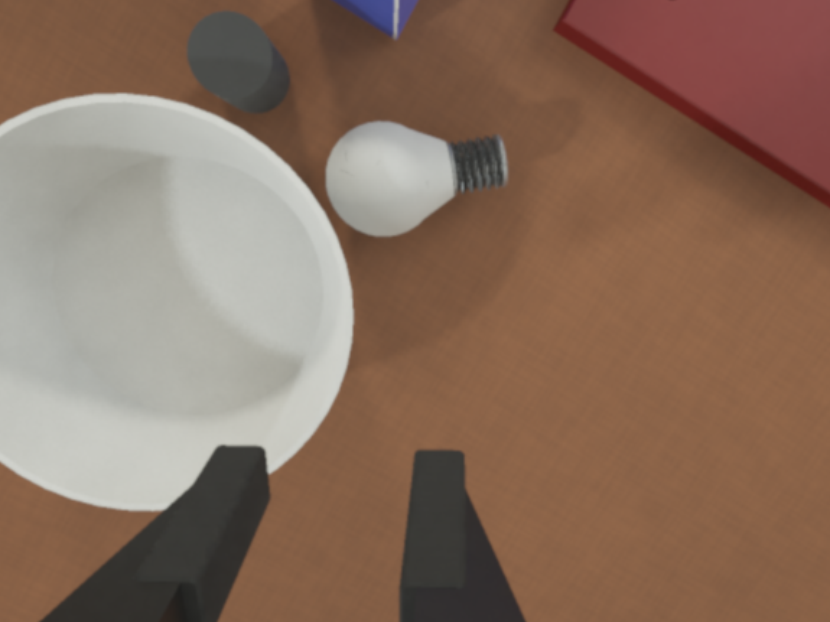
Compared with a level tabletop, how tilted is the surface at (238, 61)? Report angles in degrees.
0°
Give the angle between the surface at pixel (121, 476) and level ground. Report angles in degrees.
78°
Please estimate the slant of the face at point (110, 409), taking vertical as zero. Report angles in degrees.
15°
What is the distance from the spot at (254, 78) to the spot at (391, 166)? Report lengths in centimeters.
3.6 cm
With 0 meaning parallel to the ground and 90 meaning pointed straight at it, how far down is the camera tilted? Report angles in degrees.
80°
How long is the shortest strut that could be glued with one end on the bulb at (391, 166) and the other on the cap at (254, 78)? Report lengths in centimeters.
1.9 cm
